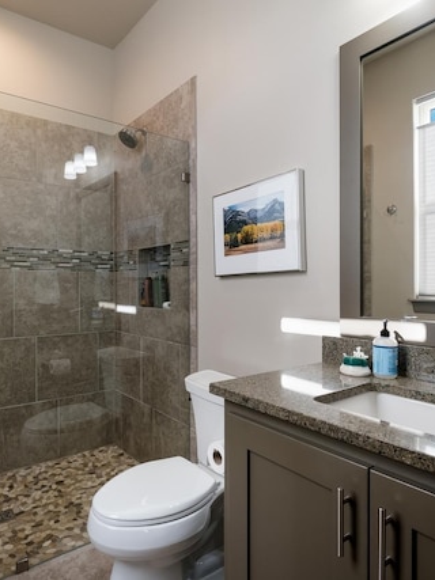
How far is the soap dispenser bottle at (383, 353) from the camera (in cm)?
117.6
